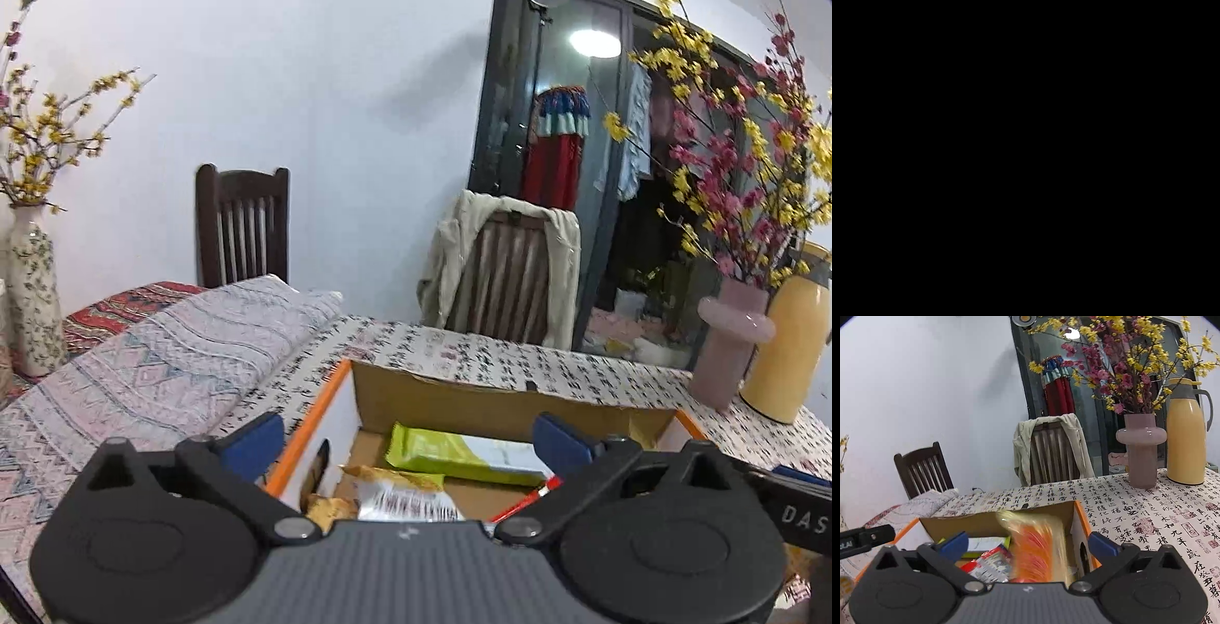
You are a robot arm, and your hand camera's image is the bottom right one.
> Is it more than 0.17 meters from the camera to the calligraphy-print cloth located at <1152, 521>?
yes
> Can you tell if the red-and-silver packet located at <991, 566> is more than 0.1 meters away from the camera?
yes
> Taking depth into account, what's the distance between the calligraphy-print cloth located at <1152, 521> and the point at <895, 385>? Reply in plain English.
Between the calligraphy-print cloth located at <1152, 521> and the point at <895, 385>, the distance is 1.294 meters.
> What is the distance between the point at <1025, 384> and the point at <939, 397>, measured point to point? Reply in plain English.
The distance of the point at <1025, 384> from the point at <939, 397> is about 0.936 meters.
